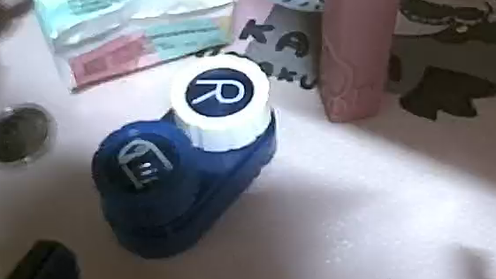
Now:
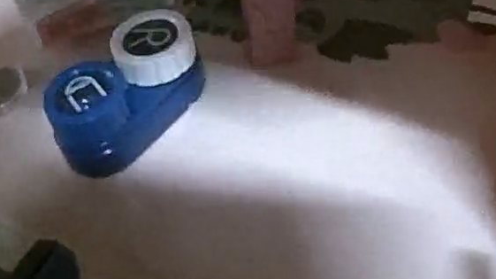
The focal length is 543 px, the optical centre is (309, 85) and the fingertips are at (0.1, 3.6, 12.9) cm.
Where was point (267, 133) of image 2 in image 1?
[353, 205]
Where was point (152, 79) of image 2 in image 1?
[223, 144]
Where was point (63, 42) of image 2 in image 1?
[99, 80]
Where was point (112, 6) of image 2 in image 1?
[160, 42]
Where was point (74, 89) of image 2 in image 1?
[131, 156]
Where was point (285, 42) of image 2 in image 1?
[370, 97]
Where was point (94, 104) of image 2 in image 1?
[156, 177]
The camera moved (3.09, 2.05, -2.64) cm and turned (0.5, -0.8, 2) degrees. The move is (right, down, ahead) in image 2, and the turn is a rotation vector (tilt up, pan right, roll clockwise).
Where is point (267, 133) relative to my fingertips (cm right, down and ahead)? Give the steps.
Match in image 1: (353, 205)
Lens distortion: small
Corrected for the turn = (353, 205) rotated by (-0.5, 0.8, -2) degrees = (365, 208)
Shift in x = 365 − 267 = 98 px
Pixels from centre = 365 − 309 = 56 px
Depth = (focal length × move right − pixels from centre × move ahead) ÷ shift = (543 × 3.09 − 56 × (-2.64)) ÷ 98 = (1677.87 − (-147.84)) ÷ 98 = 1825.71 ÷ 98 = 18.6 cm
Right of the camera = (x − centre x) × depth ÷ focal length = (267 − 309) × 18.6 ÷ 543 = -1.4 cm
Down from the camera = (y − centre y) × depth ÷ focal length = (133 − 85) × 18.6 ÷ 543 = 1.6 cm
From the fingertips = (right, down, depth) − fingertips = (-1.4, 1.6, 18.6) − (0.1, 3.6, 12.9) = (-1.5, -2.0, 5.7) cm
Would the fingertips close on that exact spot? no
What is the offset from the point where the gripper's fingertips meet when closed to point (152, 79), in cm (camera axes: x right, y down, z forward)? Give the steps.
Match in image 1: (223, 144)
Lens distortion: small
Corrected for the turn = (223, 144) rotated by (-0.5, 0.8, -2) degrees = (233, 152)
Shift in x = 233 − 152 = 81 px
Pixels from centre = 233 − 309 = -76 px
Depth = (focal length × move right − pixels from centre × move ahead) ÷ shift = (543 × 3.09 − (-76) × (-2.64)) ÷ 81 = (1677.87 − 200.64) ÷ 81 = 1477.23 ÷ 81 = 18.2 cm
Right of the camera ≈ -5.5 cm
Down from the camera ≈ -0.2 cm
From the fingertips = (right, down, depth) − fingertips = (-5.5, -0.2, 18.2) − (0.1, 3.6, 12.9) = (-5.6, -3.8, 5.3) cm
Would the fingertips close on that exact spot? no
